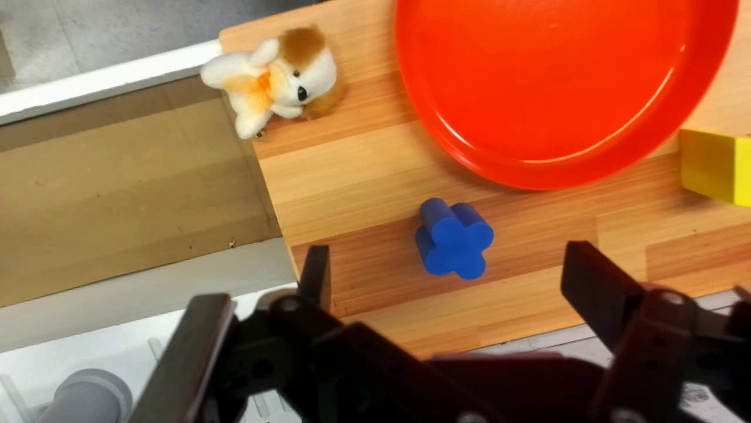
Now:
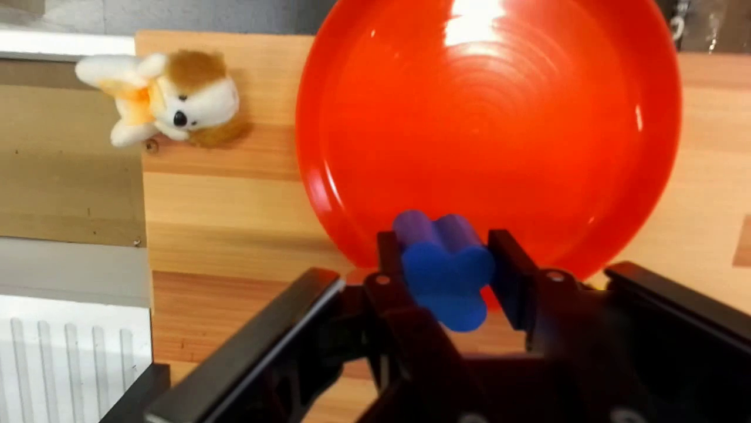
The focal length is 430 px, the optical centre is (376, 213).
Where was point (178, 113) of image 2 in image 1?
[300, 88]
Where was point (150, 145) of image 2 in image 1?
[260, 134]
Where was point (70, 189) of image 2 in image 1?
[158, 213]
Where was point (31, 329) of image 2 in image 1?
hidden
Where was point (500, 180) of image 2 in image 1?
[581, 65]
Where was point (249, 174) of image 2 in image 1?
[357, 132]
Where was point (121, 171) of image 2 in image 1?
[200, 182]
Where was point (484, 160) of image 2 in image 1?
[563, 52]
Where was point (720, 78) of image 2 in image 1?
out of view
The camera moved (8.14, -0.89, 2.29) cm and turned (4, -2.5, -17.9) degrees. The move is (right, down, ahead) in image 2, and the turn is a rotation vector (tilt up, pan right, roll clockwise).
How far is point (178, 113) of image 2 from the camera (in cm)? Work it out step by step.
Match in image 1: (300, 88)
Lens distortion: small
With the camera's turn undone = (300, 88) rotated by (-4, 2.5, 17.9) degrees = (357, 106)
Disparity in x = 357 - 178 = 179 px
Pixels from centre = 357 - 376 = -19 px
Depth = (focal length * move right - pixels from centre * move ahead) / disparity = (430 * 8.14 - (-19) * 2.29) / 179 = (3500.2 - (-43.51)) / 179 = 3543.71 / 179 = 19.8 cm
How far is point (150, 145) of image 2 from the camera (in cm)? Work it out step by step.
Match in image 1: (260, 134)
Lens distortion: small
With the camera's turn undone = (260, 134) rotated by (-4, 2.5, 17.9) degrees = (305, 137)
Disparity in x = 305 - 150 = 155 px
Pixels from centre = 305 - 376 = -71 px
Depth = (focal length * move right - pixels from centre * move ahead) / disparity = (430 * 8.14 - (-71) * 2.29) / 155 = (3500.2 - (-162.59)) / 155 = 3662.79 / 155 = 23.6 cm
